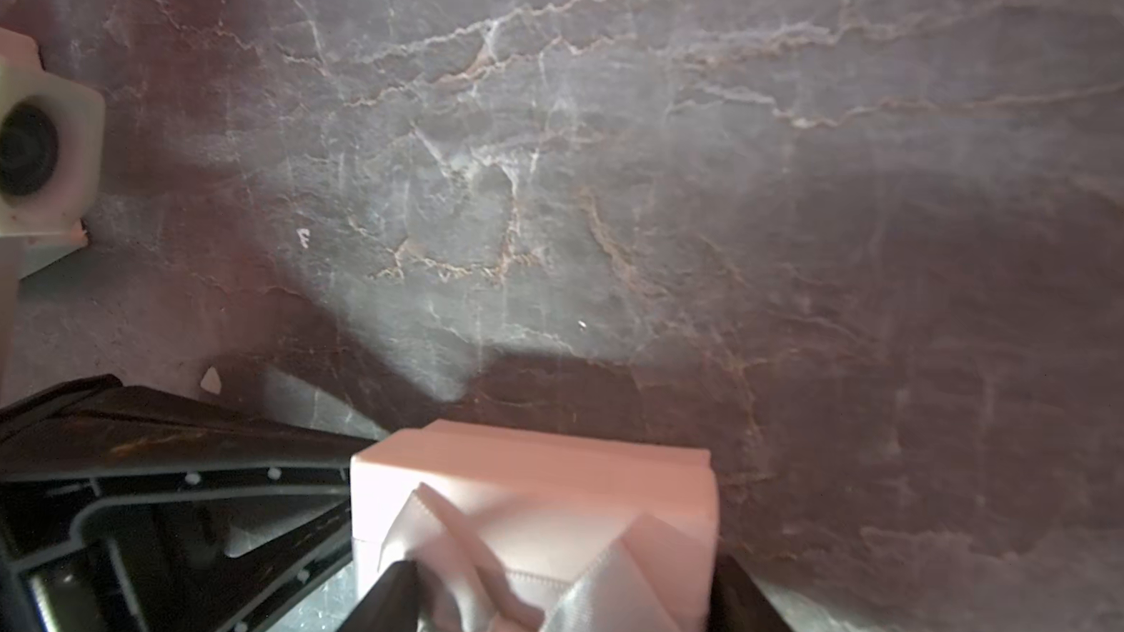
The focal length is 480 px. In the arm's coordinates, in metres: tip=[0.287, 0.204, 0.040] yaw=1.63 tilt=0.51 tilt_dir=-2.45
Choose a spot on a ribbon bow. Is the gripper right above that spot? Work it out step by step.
Ribbon bow: at (574, 611)
Going straight down, the gripper lands at: (556, 591)
Gap right in the image ≈ 0.007 m
Gap up in the image ≈ 0.006 m, ignoring height (the point only appears below the landing spot because of the viewpoint)
Image right, in the arm's axes = (cos(yaw), sin(yaw)) = (cos(1.63), sin(1.63)) = (-0.059, 0.998)
Image up, in the arm's axes = (-sin(yaw), cos(yaw)) = (-0.998, -0.059)
Move = gap right · image right + gap up · image up = 0.007 · (-0.059, 0.998) + 0.006 · (-0.998, -0.059) = (-0.006, 0.007) m
New position = tip + move = (0.287, 0.204) + (-0.006, 0.007) = (0.281, 0.211) m
Distance to move = √((-0.006)² + 0.007²) = 0.009 m
Lined up (within 0.02 m)? 0.009 < 0.02, so yes
